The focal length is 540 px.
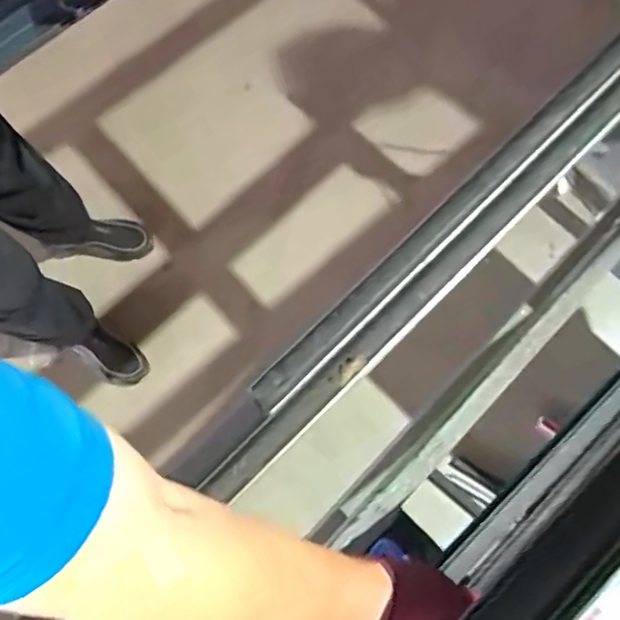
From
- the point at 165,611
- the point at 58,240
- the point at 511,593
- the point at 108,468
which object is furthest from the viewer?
the point at 58,240

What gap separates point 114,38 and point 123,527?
4.216 ft

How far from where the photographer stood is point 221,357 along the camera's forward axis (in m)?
1.29

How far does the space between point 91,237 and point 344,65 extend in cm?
82.8

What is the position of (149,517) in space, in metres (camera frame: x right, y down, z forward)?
(-0.088, 0.112, 0.280)

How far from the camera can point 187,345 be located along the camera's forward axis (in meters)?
1.29

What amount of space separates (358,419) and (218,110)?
874 millimetres

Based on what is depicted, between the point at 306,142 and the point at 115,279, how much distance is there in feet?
2.08

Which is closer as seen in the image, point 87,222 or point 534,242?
point 87,222

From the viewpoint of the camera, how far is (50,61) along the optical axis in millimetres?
1224

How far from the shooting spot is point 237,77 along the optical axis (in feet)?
4.67

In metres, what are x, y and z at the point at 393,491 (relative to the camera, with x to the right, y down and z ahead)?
(0.109, 0.243, 0.723)

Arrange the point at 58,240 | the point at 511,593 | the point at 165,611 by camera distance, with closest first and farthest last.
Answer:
the point at 165,611, the point at 511,593, the point at 58,240

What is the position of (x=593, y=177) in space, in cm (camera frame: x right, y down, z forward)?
(68.3, -32.2, 138.8)

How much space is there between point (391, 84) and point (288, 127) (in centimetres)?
29.9

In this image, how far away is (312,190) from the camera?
1.46m

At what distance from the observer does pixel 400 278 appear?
1.592 feet

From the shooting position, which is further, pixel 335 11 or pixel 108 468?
pixel 335 11

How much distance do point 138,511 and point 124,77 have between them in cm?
127.6

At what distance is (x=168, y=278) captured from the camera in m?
1.32

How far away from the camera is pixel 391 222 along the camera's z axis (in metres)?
1.44

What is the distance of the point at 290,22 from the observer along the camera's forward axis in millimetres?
1467

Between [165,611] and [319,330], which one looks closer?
[165,611]
